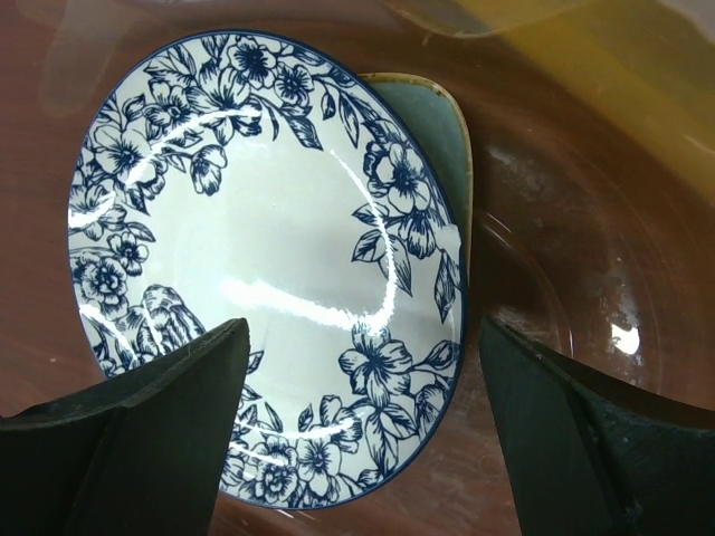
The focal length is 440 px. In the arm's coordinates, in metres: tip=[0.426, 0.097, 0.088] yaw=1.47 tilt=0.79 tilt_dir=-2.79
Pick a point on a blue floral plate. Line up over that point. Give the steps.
Blue floral plate: pixel (249, 184)
Going straight down, the gripper lands at: (396, 304)
Offset right in the picture ≈ -0.072 m
Offset up in the picture ≈ 0.049 m
Picture right, in the arm's axes = (cos(yaw), sin(yaw)) = (cos(1.47), sin(1.47)) = (0.101, 0.995)
Picture up, in the arm's axes = (-sin(yaw), cos(yaw)) = (-0.995, 0.101)
Move = offset right × picture right + offset up × picture up = -0.072 × (0.101, 0.995) + 0.049 × (-0.995, 0.101) = (-0.056, -0.067) m
New position = tip + move = (0.426, 0.097) + (-0.056, -0.067) = (0.370, 0.030) m
Length of the move = √((-0.056)² + (-0.067)²) = 0.087 m
Lined up to begin with (within 0.02 m)? 0.087 ≥ 0.02, so no
